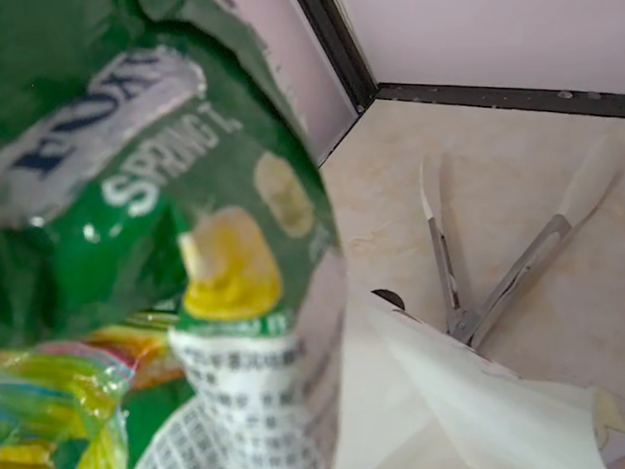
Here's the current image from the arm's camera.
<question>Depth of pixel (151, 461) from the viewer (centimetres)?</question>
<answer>~7.1cm</answer>
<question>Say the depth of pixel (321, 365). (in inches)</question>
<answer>~2.9in</answer>
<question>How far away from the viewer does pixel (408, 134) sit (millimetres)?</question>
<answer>~753mm</answer>
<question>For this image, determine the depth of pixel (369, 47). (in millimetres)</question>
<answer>~826mm</answer>
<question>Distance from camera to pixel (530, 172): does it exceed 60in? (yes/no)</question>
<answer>No</answer>
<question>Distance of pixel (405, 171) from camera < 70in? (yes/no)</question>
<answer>Yes</answer>
